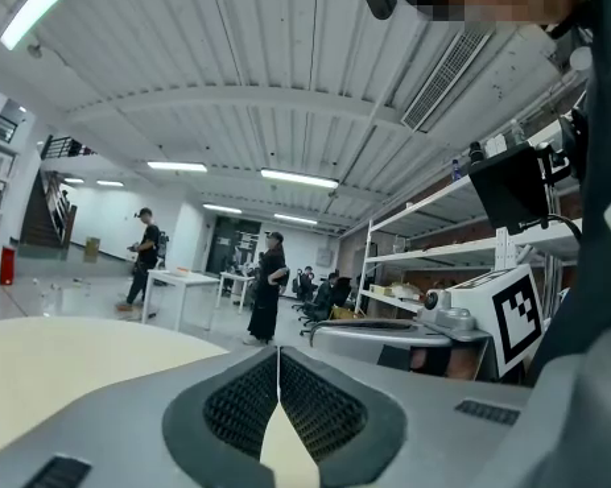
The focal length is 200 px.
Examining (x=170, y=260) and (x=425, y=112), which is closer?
(x=425, y=112)

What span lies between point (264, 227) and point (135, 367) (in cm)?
485.5

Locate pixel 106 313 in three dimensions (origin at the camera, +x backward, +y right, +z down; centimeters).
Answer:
(-185.4, -271.3, 96.4)

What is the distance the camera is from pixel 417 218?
2.005 meters

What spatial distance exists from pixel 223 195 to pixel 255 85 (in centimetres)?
380.4

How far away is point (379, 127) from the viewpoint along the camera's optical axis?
7.344ft

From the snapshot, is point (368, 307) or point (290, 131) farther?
point (368, 307)

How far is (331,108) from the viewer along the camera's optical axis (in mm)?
1834

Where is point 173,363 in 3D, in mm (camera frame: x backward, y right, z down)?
(-510, -427, 401)

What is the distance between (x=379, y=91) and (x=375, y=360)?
2.390 metres

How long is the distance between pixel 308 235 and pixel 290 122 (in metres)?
3.169

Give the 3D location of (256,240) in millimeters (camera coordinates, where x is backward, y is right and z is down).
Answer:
(-5122, -1281, -91)

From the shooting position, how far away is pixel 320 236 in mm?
5281

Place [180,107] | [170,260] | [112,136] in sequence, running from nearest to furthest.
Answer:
[180,107], [112,136], [170,260]

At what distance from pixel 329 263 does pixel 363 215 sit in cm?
158.5

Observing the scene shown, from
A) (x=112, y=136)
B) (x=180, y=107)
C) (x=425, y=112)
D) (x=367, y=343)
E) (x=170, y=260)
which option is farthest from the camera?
(x=170, y=260)

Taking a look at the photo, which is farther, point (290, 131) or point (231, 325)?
point (231, 325)

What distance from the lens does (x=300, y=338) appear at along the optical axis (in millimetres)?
3300

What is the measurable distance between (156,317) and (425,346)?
3.465 meters

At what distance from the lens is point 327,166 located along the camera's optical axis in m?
3.457

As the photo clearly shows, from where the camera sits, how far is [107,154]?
283.8 cm

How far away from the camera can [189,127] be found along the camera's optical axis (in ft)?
8.440

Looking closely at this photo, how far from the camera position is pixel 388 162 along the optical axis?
9.771 feet
